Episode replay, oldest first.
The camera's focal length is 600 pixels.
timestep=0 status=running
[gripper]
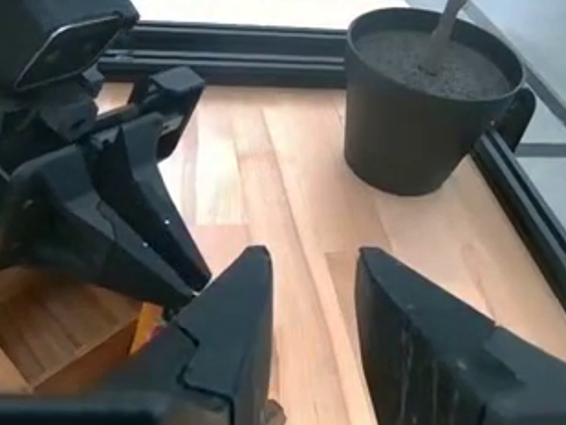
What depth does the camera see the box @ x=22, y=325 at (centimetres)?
Maybe 30.4 centimetres.

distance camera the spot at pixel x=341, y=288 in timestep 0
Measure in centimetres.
The camera is 36.9 centimetres from the spot at pixel x=341, y=288 in timestep 0.

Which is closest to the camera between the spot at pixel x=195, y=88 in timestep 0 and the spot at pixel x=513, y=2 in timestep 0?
The spot at pixel x=195, y=88 in timestep 0 sits closer.

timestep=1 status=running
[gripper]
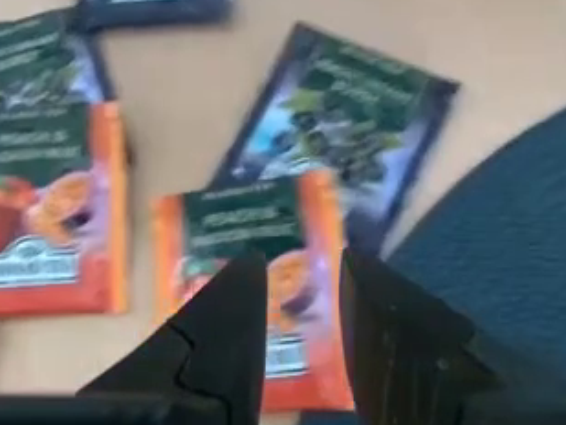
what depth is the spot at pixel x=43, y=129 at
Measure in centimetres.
It's 21.4 centimetres away.

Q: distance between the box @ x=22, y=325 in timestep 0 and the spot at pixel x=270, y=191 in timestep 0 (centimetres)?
Roughly 18.6 centimetres in a straight line.

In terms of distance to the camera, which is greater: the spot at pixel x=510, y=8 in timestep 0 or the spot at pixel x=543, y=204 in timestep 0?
Looks like the spot at pixel x=510, y=8 in timestep 0.

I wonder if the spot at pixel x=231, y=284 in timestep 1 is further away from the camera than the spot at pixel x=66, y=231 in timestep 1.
No

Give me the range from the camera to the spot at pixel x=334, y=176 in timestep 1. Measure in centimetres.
I'd estimate 20.9 centimetres.

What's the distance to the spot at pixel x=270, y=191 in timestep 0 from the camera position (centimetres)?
I'd estimate 42.0 centimetres.

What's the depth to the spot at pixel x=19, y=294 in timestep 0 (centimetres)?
Close to 31.5 centimetres.

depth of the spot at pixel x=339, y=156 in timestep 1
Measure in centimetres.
It's roughly 21.1 centimetres from the lens.

